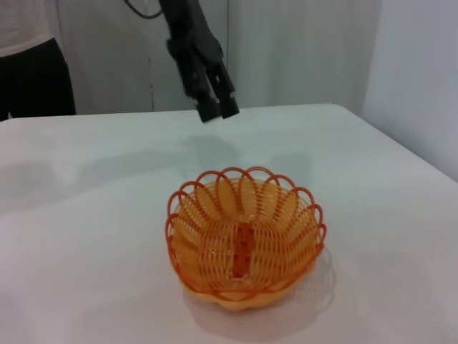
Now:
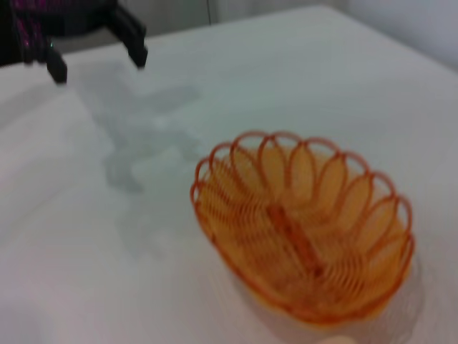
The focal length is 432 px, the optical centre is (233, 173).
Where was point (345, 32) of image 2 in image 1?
[357, 130]
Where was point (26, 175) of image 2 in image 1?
[17, 234]
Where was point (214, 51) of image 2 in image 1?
[228, 130]
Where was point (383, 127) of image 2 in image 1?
[391, 233]
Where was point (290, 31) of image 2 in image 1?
[304, 121]
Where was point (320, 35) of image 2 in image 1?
[333, 129]
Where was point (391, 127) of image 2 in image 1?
[399, 235]
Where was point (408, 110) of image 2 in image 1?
[417, 219]
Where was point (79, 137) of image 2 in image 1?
[79, 199]
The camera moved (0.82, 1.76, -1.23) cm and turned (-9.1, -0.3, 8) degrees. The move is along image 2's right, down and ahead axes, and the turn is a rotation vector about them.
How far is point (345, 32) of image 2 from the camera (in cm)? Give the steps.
In image 1: (357, 130)
Lens distortion: small
With the camera's turn undone = (357, 130) rotated by (9.1, 0.3, -8) degrees = (351, 41)
Shift in y = 41 - 32 = 9 px, too small to triangulate
Estimated depth ≈ 72.1 cm
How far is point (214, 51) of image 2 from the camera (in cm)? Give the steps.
In image 1: (228, 130)
Lens distortion: small
With the camera's turn undone = (228, 130) rotated by (9.1, 0.3, -8) degrees = (219, 60)
Shift in y = 60 - 51 = 9 px, too small to triangulate
Estimated depth ≈ 69.2 cm
